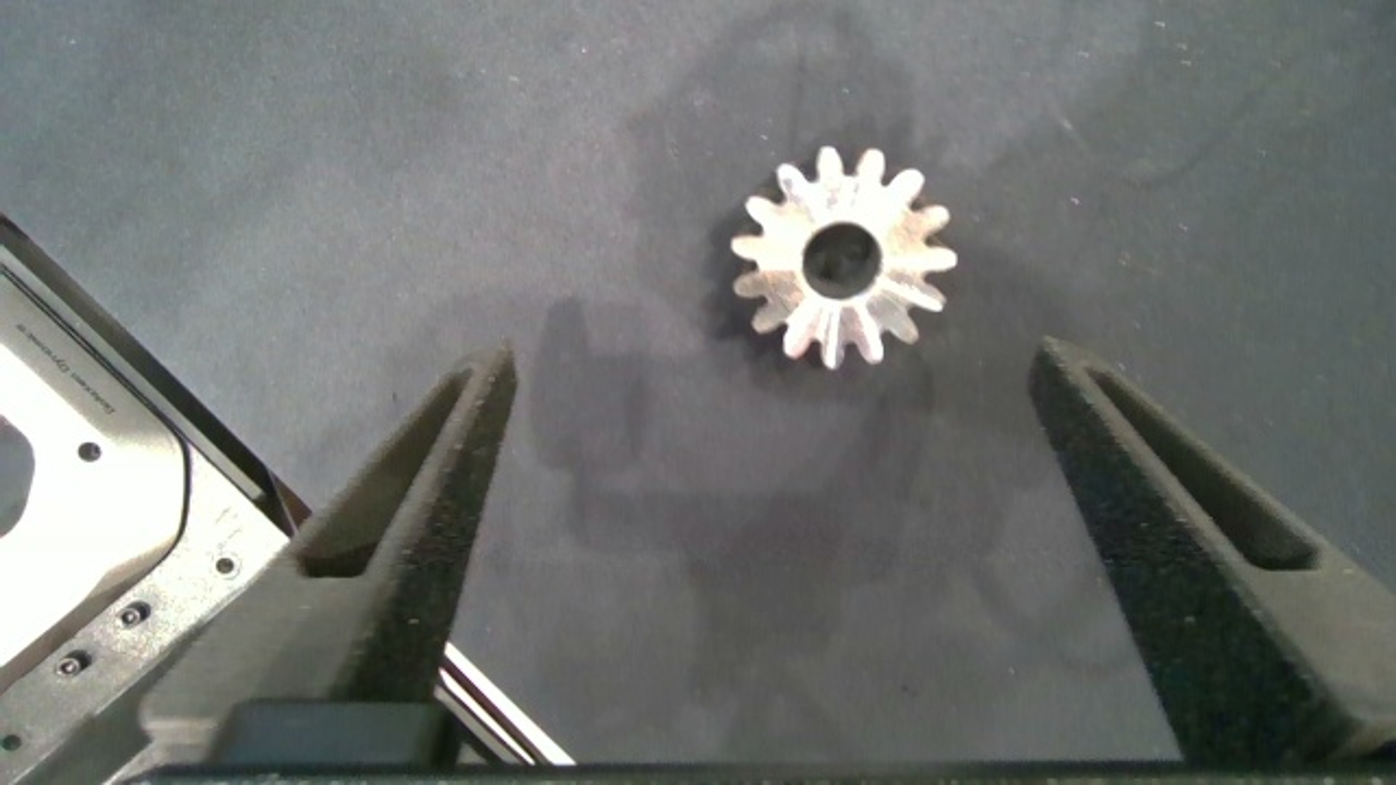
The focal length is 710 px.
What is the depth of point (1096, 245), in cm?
15.0
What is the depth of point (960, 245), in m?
0.154
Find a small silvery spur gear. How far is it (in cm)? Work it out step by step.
Position in the image: (840, 251)
Edge pixels: (832, 148), (852, 343)
Span in pixels = √((852 − 832)² + (343 − 148)²) = 196 px
True span ≈ 3.8 cm
Depth = focal length × true span ÷ span in pixels = 710 × 3.8 ÷ 196 = 13.8 cm
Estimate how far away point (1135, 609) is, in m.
0.094
